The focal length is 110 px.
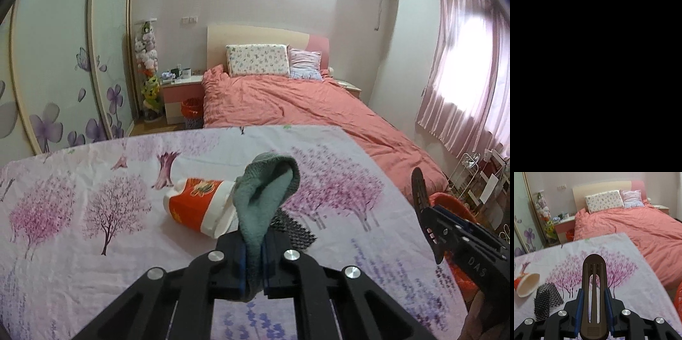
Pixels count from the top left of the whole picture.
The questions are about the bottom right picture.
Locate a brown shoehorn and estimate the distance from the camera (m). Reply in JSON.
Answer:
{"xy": [594, 300], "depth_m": 0.109}

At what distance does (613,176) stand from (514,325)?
8.193ft

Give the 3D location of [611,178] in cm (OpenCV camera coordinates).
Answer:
(28.7, -157.7, 186.6)

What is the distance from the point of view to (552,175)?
166.5 centimetres

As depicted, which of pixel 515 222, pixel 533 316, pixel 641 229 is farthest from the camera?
pixel 515 222

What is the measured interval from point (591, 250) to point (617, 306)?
1.046 ft

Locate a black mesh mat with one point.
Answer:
[546,299]

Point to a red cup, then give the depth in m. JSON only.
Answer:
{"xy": [526, 284], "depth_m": 0.250}

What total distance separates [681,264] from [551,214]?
2340 millimetres

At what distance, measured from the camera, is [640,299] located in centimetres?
21.0

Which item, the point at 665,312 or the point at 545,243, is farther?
the point at 545,243

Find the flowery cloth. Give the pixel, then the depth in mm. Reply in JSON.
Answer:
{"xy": [622, 272], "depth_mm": 283}

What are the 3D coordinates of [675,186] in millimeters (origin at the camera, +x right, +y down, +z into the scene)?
(1990, -1832, 1962)

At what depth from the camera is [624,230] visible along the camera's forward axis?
3.708ft

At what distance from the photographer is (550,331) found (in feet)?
0.176

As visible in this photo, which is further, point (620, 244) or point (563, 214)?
point (563, 214)

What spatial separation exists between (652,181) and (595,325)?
2.841 meters

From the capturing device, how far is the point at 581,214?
179.9 cm

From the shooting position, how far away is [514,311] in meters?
0.214

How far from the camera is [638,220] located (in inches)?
53.35

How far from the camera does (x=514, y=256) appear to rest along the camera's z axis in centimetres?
125.8
